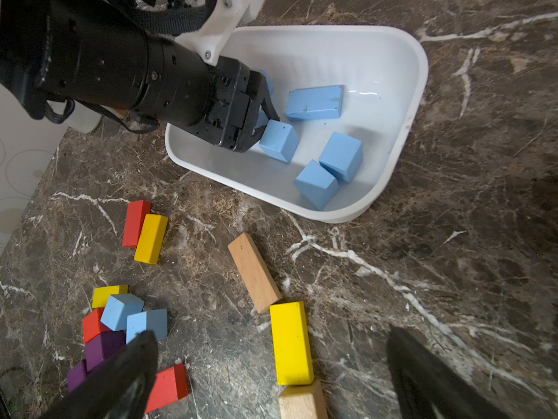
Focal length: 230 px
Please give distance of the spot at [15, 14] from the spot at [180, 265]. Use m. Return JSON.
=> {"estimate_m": 0.241}
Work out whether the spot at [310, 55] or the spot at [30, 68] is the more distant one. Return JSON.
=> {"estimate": "spot at [310, 55]"}
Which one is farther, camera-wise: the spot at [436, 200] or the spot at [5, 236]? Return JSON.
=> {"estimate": "spot at [5, 236]"}
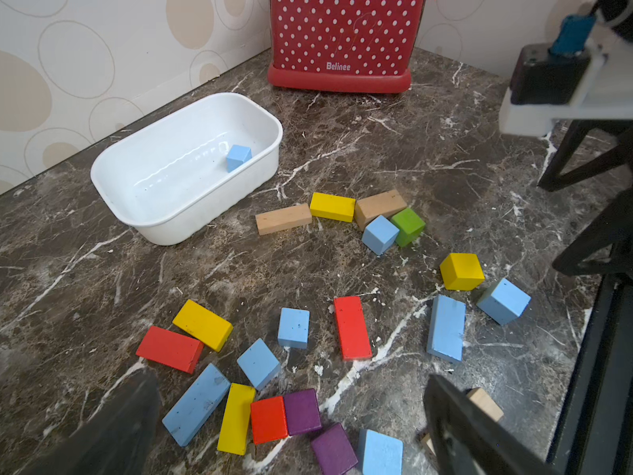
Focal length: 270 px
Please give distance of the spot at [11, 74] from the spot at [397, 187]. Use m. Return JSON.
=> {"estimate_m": 0.590}
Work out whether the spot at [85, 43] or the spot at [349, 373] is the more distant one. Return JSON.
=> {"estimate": "spot at [85, 43]"}
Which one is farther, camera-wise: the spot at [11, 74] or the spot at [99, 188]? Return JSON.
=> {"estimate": "spot at [11, 74]"}
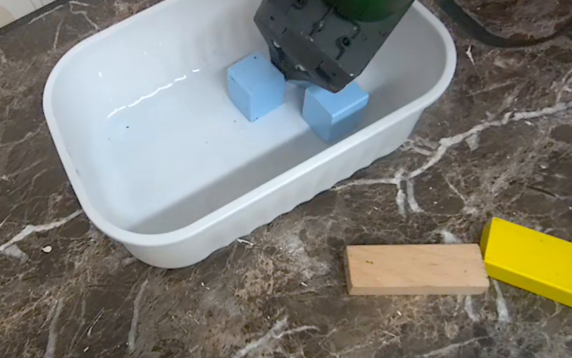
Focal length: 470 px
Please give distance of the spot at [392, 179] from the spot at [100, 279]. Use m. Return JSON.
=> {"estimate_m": 0.204}
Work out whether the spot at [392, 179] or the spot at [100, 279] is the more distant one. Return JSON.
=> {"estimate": "spot at [392, 179]"}
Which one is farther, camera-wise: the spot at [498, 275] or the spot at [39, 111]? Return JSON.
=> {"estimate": "spot at [39, 111]"}
